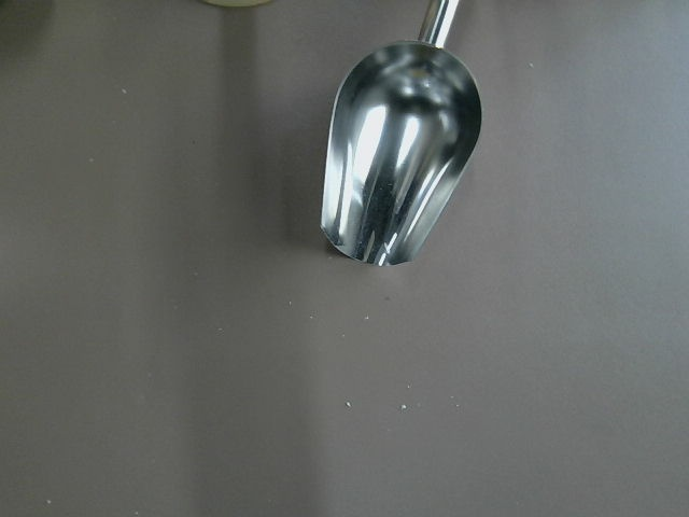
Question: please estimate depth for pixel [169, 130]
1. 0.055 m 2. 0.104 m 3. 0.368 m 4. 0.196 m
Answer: 3.

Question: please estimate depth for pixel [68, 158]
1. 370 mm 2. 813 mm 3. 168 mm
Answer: 1.

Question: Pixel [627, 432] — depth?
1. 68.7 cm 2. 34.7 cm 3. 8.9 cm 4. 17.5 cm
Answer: 2.

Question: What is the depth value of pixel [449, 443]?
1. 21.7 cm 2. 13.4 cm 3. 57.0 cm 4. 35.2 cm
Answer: 4.

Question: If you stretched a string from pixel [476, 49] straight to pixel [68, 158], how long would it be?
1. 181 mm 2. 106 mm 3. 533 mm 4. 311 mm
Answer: 4.

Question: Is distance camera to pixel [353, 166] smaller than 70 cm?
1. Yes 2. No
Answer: 1.

